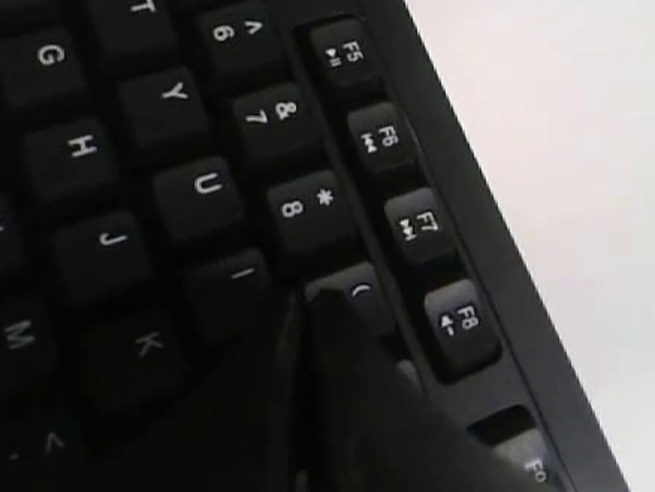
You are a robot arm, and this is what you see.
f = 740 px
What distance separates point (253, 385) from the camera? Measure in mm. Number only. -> 86
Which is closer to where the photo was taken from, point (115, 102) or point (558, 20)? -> point (115, 102)
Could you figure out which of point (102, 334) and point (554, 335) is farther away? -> point (554, 335)
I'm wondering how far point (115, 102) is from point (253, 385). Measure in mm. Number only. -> 71
